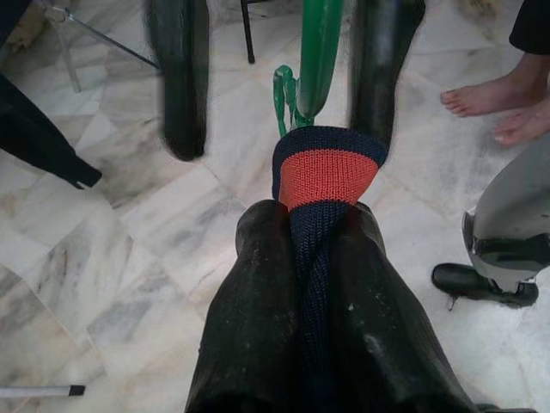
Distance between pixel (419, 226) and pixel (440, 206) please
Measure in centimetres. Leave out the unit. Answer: 7.0
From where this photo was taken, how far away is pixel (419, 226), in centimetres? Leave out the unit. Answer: 80.5
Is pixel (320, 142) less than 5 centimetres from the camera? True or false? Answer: False
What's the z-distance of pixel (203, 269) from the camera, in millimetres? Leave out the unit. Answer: 905
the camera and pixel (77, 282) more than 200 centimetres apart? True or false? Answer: False
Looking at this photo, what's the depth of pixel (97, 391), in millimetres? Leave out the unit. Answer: 842
